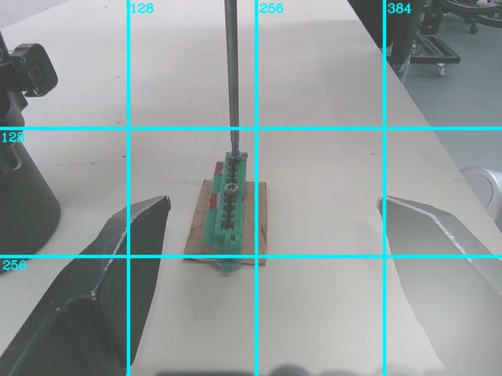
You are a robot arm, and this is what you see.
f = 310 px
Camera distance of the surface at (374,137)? about 6.3 inches
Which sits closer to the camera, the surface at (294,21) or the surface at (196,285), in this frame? the surface at (196,285)
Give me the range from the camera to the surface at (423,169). about 5.5 inches
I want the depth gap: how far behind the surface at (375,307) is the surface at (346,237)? about 0.8 inches
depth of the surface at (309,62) about 9.6 inches
